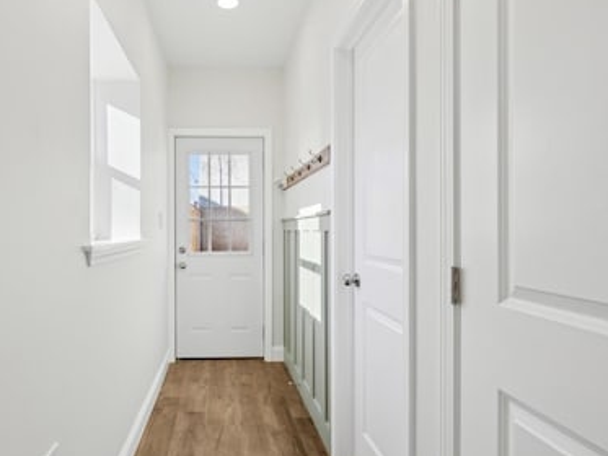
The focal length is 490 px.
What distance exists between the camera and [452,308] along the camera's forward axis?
4.05 feet

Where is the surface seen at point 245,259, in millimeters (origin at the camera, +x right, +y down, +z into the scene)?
(-544, 286, 4321)

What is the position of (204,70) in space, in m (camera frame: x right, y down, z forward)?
(-0.90, -1.41, 4.25)

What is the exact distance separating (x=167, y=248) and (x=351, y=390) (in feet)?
7.39

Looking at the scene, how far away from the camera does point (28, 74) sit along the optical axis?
1.10 metres

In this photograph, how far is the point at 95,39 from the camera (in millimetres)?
2051

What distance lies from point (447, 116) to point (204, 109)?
333 cm

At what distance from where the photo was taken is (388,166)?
6.05ft

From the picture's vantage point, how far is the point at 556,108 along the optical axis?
893mm

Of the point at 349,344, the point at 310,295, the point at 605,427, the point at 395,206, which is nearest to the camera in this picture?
the point at 605,427

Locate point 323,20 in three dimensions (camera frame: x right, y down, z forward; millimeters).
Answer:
(92, -1136, 2693)

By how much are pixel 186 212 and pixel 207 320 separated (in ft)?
3.22

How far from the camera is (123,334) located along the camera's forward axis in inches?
86.6

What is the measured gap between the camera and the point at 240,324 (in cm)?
431

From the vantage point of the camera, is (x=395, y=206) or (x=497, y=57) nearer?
(x=497, y=57)

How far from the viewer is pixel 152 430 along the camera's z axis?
2.65 metres

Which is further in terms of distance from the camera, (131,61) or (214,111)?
(214,111)

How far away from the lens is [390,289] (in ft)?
5.96

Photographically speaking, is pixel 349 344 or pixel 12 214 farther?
pixel 349 344

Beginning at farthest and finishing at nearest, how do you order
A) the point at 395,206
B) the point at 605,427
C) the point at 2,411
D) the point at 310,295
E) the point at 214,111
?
the point at 214,111 > the point at 310,295 > the point at 395,206 > the point at 2,411 > the point at 605,427

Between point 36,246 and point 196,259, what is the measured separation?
123 inches

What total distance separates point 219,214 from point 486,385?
3.43 metres

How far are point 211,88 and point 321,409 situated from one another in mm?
2896
